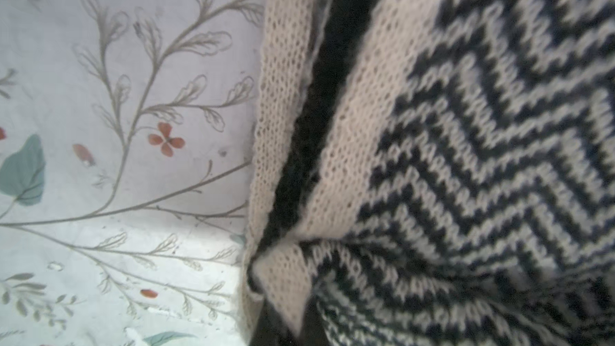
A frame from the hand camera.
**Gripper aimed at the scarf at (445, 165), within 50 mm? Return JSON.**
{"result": false}

